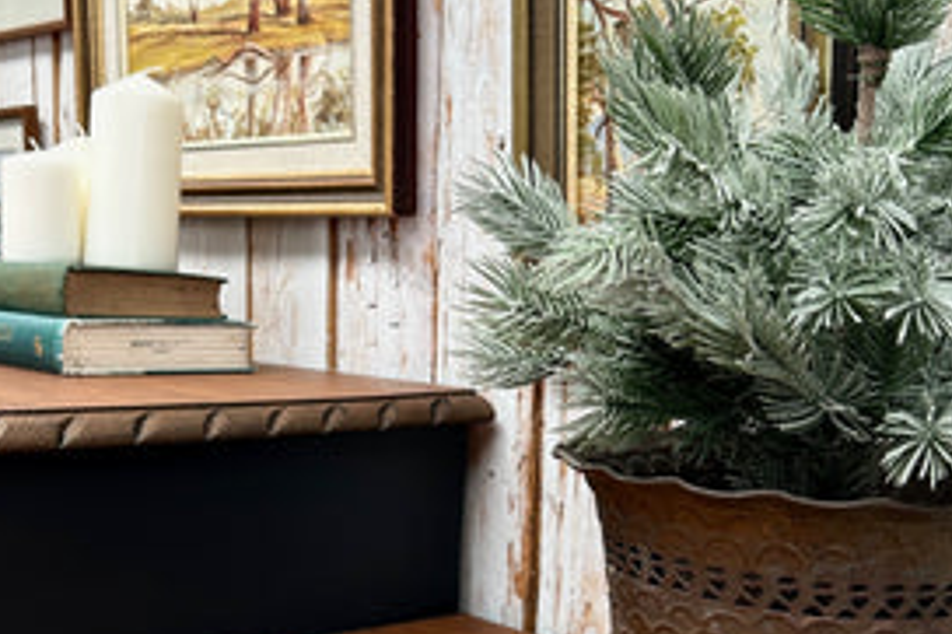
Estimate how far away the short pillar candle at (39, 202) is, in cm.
119.9
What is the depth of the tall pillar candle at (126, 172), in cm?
117.2
